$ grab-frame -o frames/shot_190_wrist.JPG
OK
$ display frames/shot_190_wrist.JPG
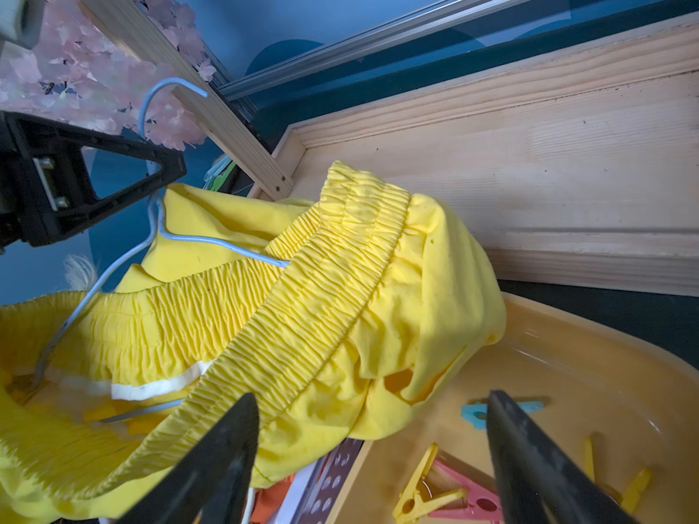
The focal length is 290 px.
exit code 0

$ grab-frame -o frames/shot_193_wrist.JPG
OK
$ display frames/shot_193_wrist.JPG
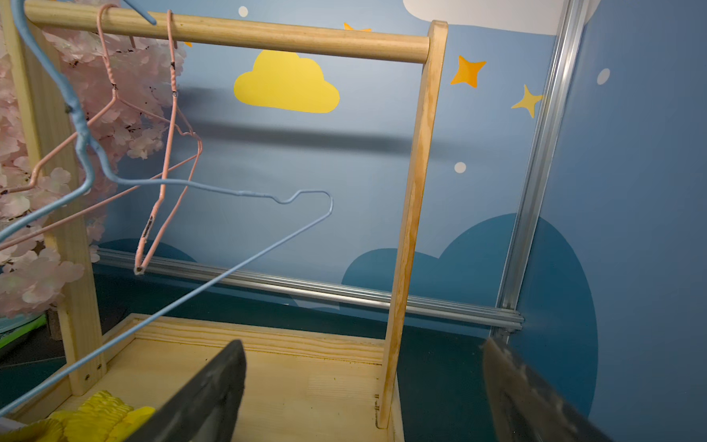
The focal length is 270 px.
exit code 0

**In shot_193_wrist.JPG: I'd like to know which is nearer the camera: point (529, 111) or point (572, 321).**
point (572, 321)

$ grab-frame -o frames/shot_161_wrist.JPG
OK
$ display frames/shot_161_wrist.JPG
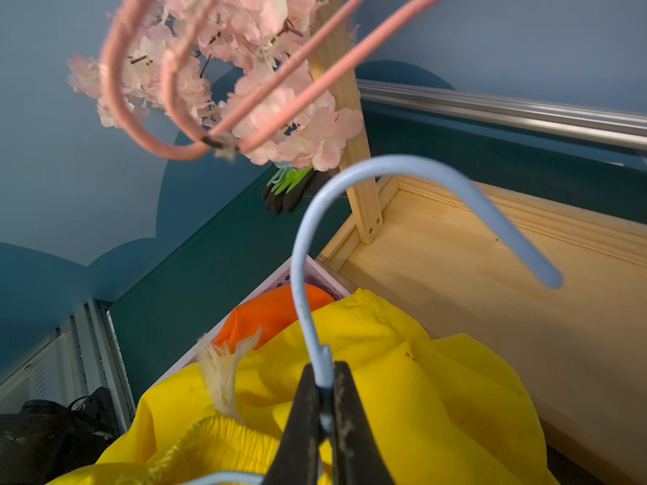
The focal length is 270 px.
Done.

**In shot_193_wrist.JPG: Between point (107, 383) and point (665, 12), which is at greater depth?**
point (107, 383)

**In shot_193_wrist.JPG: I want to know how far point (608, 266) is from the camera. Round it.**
39 cm

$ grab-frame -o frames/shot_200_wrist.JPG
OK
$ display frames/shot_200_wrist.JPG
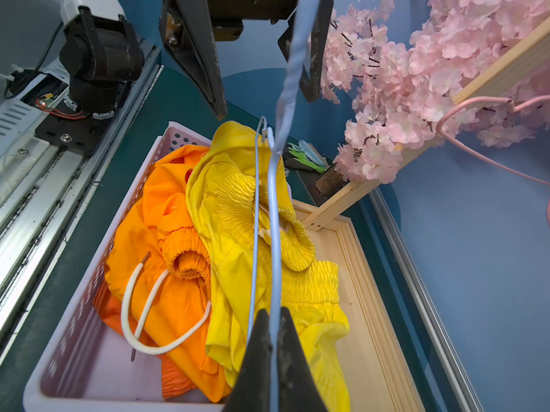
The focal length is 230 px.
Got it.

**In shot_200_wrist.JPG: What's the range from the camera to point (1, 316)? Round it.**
22 cm

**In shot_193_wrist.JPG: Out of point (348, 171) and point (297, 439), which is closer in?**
point (297, 439)

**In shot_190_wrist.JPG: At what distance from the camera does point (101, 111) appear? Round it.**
31 cm

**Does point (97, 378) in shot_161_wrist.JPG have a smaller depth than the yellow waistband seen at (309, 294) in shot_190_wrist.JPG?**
no

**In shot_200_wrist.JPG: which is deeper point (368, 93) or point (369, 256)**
point (369, 256)

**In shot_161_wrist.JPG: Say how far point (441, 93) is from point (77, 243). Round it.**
76 cm

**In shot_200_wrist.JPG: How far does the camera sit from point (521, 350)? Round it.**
46 cm

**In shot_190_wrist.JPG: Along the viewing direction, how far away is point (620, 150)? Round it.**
26 cm

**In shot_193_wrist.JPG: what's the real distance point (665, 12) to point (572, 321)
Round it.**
43 cm

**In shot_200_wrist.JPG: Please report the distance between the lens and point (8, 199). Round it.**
27 cm

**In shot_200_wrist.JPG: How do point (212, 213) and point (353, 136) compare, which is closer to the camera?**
point (212, 213)

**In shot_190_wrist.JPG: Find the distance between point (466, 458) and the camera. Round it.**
22 cm

